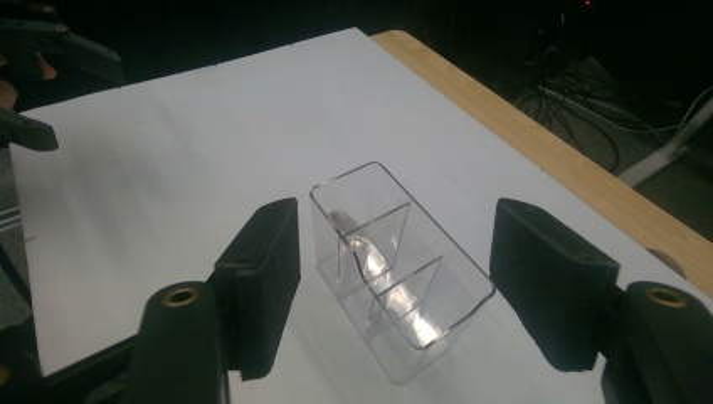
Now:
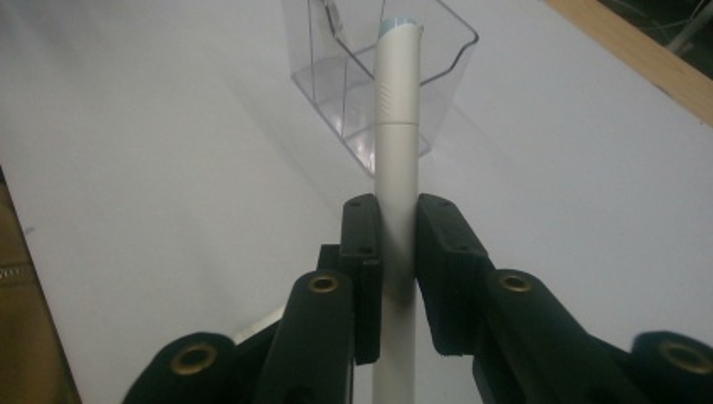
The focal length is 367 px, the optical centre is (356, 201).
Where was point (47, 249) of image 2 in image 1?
out of view
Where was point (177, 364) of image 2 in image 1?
on the gripper
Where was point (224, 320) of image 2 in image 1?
out of view
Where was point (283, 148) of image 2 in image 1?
[308, 348]
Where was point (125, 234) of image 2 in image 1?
out of view
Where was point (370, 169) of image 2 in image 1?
[393, 374]
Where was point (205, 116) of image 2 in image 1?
hidden
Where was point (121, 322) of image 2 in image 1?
out of view
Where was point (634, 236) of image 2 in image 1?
out of view
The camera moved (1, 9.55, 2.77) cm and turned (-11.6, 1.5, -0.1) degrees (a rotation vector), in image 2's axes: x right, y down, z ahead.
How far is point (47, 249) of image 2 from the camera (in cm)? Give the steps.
Same point in image 1: out of view, so can't triangulate
Estimated depth ≈ 22.5 cm
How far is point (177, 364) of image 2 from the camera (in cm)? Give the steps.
Same point in image 1: it moves with the camera, so can't triangulate
Estimated depth ≈ 5.2 cm
